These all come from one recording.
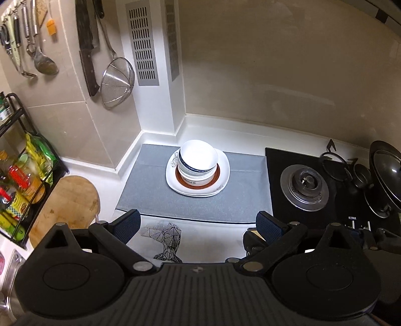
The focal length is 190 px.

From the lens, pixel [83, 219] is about 21 inches away.
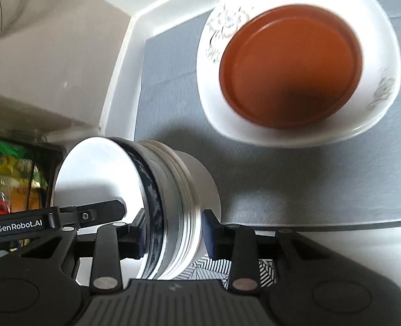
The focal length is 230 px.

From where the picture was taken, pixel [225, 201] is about 10 inches away.
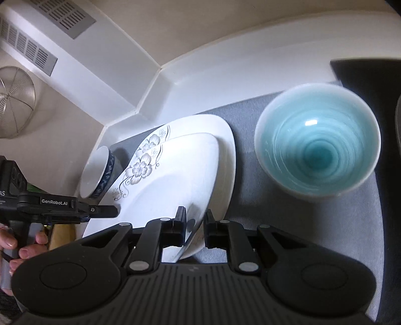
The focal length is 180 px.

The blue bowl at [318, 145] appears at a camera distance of 7 inches.
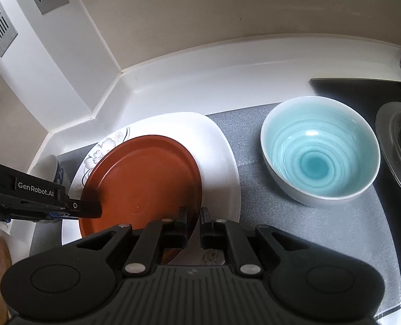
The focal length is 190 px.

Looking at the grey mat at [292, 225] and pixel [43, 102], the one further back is pixel [43, 102].
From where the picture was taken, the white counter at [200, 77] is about 14 inches away.
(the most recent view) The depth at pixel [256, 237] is 3 inches.
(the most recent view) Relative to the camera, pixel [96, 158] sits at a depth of 10 inches.
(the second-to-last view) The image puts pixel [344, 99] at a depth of 5 inches.
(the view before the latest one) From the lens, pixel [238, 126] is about 10 inches away.
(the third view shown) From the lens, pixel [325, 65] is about 8 inches away.
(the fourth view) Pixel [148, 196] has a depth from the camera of 7 inches.
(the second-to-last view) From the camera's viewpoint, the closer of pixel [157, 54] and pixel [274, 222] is pixel [274, 222].
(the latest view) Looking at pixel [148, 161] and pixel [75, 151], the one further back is pixel [75, 151].
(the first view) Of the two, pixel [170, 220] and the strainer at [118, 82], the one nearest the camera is the strainer at [118, 82].
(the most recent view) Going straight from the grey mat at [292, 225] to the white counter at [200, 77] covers 12 inches.
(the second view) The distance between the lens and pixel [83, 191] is 7 inches.
